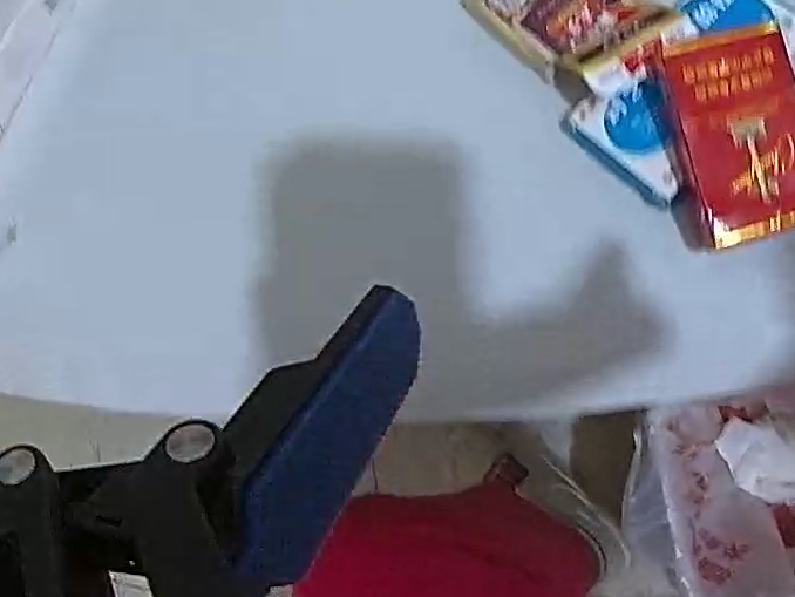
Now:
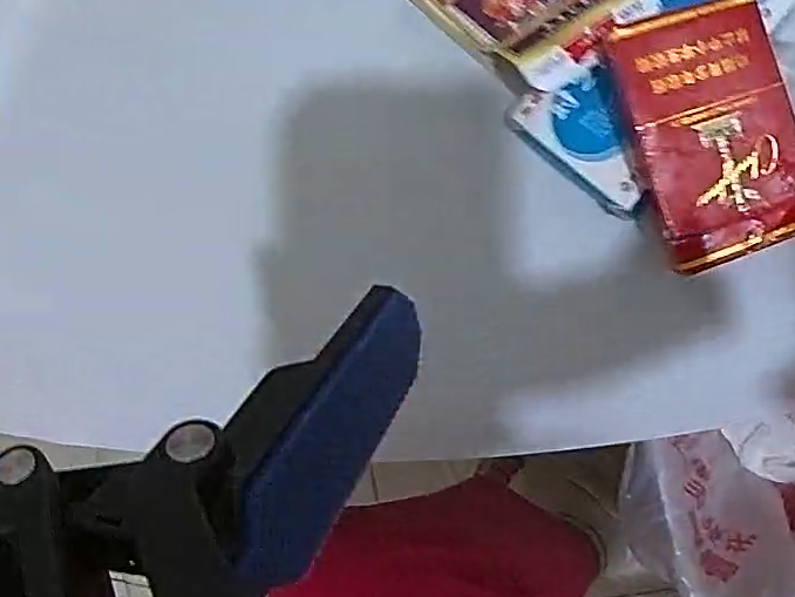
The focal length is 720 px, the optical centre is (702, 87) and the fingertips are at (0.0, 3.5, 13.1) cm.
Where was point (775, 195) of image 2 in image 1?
[792, 187]
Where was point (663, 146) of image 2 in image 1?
[701, 143]
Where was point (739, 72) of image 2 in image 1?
[765, 86]
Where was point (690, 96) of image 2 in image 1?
[724, 104]
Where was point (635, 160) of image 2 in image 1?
[676, 156]
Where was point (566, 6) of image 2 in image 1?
[620, 28]
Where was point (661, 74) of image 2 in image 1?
[703, 84]
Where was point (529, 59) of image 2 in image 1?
[591, 68]
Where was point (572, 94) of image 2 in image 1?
[623, 102]
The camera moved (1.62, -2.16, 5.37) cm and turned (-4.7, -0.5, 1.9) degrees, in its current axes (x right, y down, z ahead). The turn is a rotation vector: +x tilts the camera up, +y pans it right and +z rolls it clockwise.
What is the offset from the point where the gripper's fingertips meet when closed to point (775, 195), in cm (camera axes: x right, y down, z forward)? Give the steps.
In image 1: (792, 187)
Lens distortion: small
Corrected for the turn = (792, 187) rotated by (4.7, 0.5, -1.9) degrees = (800, 124)
Parallax in y = 124 - 195 = -71 px
Pixels from centre = 124 - 87 = 37 px
Depth = (focal length × move down - pixels from centre × move ahead) / parallax = (720 × (-2.16) - 37 × 5.37) / (-71) = (-1555.2 - 198.69) / (-71) = -1753.89 / (-71) = 24.7 cm
Right of the camera = (x - centre x) × depth / focal length = (775 - 702) × 24.7 / 720 = 2.5 cm
Down from the camera = (y - centre y) × depth / focal length = (195 - 87) × 24.7 / 720 = 3.7 cm
Offset = (right, down, depth) - fingertips = (2.5, 3.7, 24.7) - (0.0, 3.5, 13.1) = (2.5, 0.2, 11.6) cm
Between the fingers? no
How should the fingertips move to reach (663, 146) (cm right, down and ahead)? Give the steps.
In image 1: (701, 143)
Lens distortion: small
Corrected for the turn = (701, 143) rotated by (4.7, 0.5, -1.9) degrees = (708, 84)
Parallax in y = 84 - 146 = -62 px
Pixels from centre = 84 - 87 = -3 px
Depth = (focal length × move down - pixels from centre × move ahead) / parallax = (720 × (-2.16) - (-3) × 5.37) / (-62) = (-1555.2 - (-16.11)) / (-62) = -1539.09 / (-62) = 24.8 cm
Right of the camera = (x - centre x) × depth / focal length = (663 - 702) × 24.8 / 720 = -1.3 cm
Down from the camera = (y - centre y) × depth / focal length = (146 - 87) × 24.8 / 720 = 2.0 cm
Offset = (right, down, depth) - fingertips = (-1.3, 2.0, 24.8) - (0.0, 3.5, 13.1) = (-1.3, -1.5, 11.7) cm
Between the fingers? no
